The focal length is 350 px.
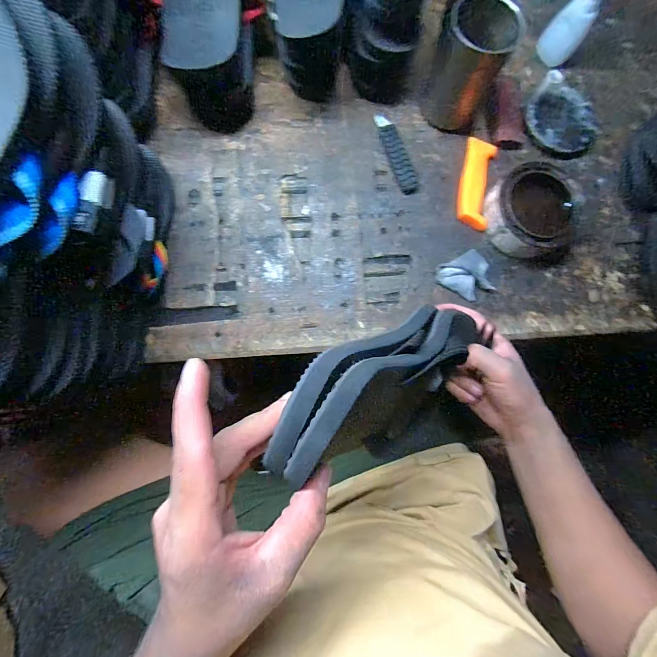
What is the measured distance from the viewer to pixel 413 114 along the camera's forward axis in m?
0.46

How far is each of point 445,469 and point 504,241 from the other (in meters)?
0.28

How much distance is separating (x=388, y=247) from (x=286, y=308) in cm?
14.9

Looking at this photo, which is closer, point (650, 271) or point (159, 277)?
point (159, 277)

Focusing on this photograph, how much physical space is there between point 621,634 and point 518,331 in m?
0.29

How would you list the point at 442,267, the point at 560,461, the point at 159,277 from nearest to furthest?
1. the point at 560,461
2. the point at 159,277
3. the point at 442,267

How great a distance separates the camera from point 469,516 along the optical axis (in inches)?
15.73

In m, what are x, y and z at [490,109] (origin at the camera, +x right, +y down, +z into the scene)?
(0.206, -0.278, 0.445)

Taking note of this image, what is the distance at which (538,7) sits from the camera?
0.53 m

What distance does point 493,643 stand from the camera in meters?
0.25

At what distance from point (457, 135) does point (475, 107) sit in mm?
35

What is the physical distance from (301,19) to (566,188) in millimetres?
354

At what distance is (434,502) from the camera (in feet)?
1.30

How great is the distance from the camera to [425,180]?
455 millimetres

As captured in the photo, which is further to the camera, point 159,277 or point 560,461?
point 159,277

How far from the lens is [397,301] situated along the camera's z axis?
17.06 inches

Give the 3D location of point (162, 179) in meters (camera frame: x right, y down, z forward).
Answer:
(-0.197, -0.176, 0.417)

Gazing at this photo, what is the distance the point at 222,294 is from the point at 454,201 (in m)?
0.32

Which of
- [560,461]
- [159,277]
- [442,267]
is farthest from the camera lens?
[442,267]

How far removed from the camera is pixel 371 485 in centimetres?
39.6

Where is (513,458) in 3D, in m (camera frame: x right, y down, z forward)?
(0.199, 0.140, 0.378)

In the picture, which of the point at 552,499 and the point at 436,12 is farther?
the point at 436,12

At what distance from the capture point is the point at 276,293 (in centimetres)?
42.1
